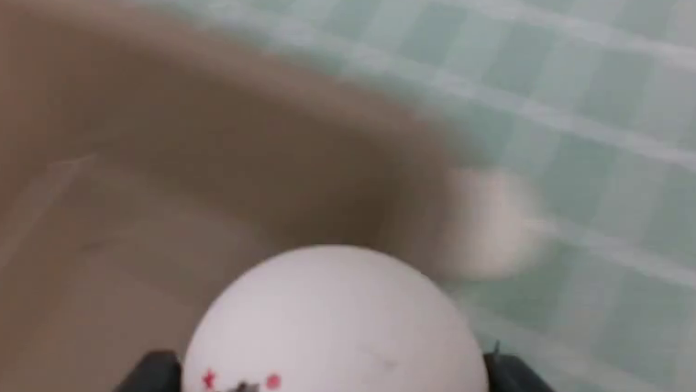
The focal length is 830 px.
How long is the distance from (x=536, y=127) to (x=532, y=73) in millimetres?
27

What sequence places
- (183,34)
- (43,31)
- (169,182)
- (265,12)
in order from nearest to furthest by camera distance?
1. (183,34)
2. (43,31)
3. (169,182)
4. (265,12)

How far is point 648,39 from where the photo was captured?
35.3 cm

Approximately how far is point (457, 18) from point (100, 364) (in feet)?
0.693

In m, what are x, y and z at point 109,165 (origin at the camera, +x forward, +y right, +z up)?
(0.336, -0.098, 0.012)

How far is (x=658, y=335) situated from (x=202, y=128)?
0.168 meters

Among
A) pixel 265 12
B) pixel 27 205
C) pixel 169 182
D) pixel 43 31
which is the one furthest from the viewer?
pixel 265 12

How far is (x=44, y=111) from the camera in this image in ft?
1.003

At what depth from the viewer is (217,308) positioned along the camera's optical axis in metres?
0.105

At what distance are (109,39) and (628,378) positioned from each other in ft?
0.656

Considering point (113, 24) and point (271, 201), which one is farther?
point (271, 201)

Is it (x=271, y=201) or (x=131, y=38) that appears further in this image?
(x=271, y=201)

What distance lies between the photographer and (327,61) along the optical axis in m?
0.370

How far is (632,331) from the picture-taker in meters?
0.287

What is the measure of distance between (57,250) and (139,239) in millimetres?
35

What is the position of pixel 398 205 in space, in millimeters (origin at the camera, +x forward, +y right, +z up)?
(224, 14, -2)

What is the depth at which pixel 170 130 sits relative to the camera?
280 millimetres

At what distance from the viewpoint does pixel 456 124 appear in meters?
0.342

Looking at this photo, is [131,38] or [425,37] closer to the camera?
[131,38]

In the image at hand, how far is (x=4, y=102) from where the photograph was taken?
1.009 feet

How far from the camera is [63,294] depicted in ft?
1.057

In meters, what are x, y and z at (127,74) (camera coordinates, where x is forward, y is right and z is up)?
(0.261, -0.070, 0.038)

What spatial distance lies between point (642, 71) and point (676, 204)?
0.064 meters
